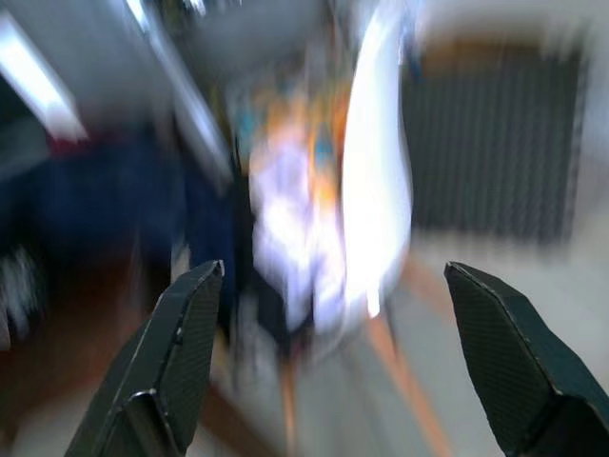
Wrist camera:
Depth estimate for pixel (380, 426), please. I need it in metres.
~0.824 m
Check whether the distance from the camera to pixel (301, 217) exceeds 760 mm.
nope
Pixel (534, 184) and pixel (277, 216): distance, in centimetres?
~84.5 cm
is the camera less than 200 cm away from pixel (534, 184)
yep
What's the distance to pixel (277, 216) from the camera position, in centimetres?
~45.3 cm
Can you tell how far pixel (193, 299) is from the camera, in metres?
~0.086 m
